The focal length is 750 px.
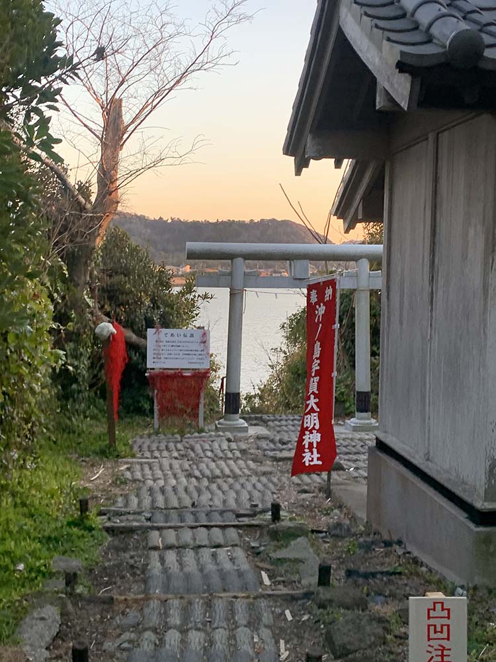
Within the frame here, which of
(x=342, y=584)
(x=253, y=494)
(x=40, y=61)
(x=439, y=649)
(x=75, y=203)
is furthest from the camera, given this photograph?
(x=75, y=203)

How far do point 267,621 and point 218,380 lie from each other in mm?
11851

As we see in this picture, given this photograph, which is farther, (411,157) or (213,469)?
(213,469)

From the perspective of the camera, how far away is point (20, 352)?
7992mm

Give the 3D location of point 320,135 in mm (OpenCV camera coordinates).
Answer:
(627, -1691, 6516)

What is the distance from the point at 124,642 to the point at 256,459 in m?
6.15

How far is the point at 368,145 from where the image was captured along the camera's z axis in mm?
6766

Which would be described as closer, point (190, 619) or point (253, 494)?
point (190, 619)

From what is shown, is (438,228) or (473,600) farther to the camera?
(438,228)

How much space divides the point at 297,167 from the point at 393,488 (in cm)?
295

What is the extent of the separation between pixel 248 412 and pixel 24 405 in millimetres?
9035

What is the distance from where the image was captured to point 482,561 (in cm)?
471

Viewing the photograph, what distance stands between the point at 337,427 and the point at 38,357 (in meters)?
6.40

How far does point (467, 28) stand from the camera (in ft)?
12.1

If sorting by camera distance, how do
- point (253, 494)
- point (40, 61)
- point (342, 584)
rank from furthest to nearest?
point (253, 494) → point (342, 584) → point (40, 61)

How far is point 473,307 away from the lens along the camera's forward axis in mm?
4953

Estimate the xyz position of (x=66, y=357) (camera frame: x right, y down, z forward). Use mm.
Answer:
(-3078, 454, 12766)

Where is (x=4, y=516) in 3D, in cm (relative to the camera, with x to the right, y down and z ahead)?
(-219, 166, 675)

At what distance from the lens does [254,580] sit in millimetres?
5445

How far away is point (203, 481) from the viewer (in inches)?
354

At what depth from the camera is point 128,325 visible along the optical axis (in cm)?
1468

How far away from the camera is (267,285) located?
12.8m

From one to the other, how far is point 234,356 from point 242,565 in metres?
7.11
